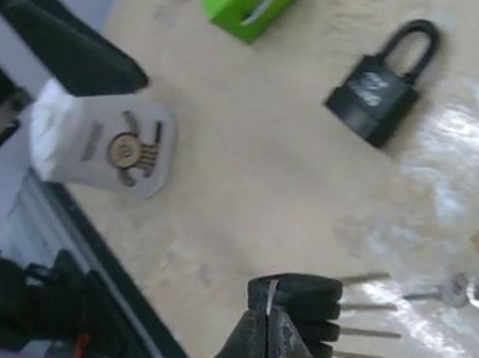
- In a left-right mirrored copy of the photo, which side of the black padlock is the small key at column 448, row 292 on, right or left?
= left
- Which direction, left or right as seen in the image, should the black padlock be nudged to get it farther from the small key at column 448, row 292?
= left
